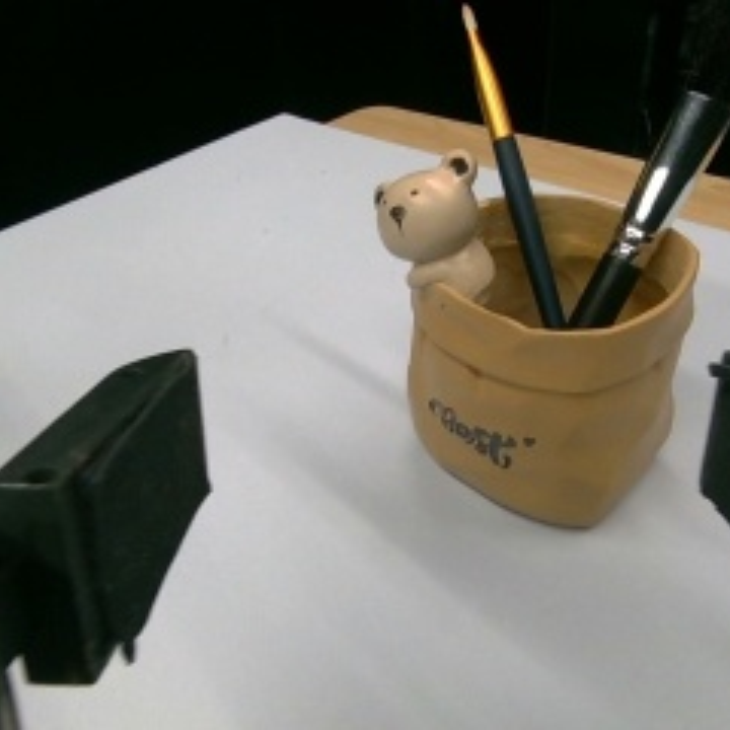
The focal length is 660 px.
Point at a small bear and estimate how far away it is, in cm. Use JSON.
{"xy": [427, 205], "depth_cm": 16.9}
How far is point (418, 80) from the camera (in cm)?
141.5
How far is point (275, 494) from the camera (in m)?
0.23
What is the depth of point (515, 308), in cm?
22.7
